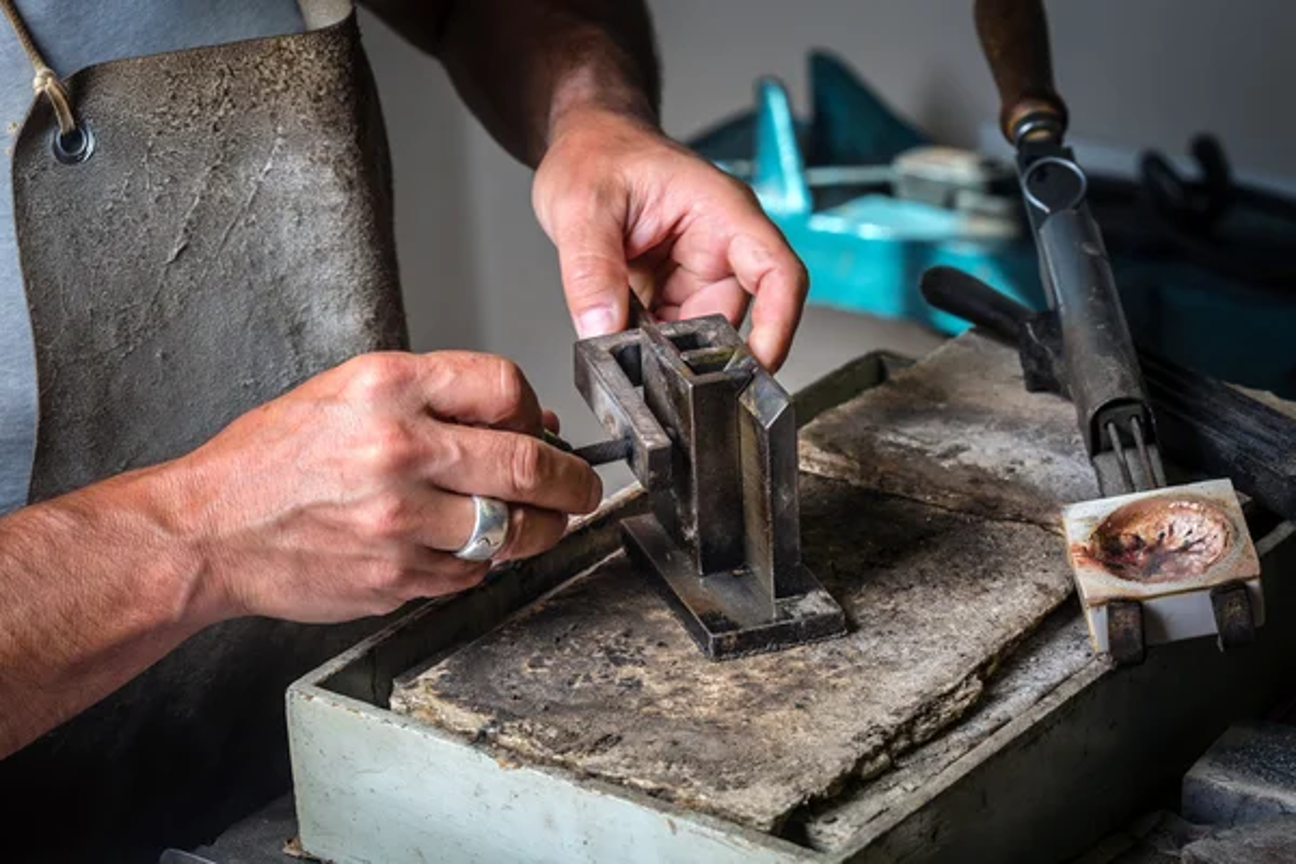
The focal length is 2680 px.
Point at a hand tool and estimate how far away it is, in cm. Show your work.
Pixel: (707, 482)
Endpoints: (638, 309), (776, 646)
Size in pixels = sqrt((776 - 638)^2 + (646 - 309)^2) = 364 px
True size ≈ 10.5 cm
Distance = focal length * true size / size in pixels = 2680 * 10.5 / 364 = 77.3 cm
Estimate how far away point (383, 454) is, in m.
0.720
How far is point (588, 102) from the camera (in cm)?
95.9
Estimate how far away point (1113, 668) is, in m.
0.753
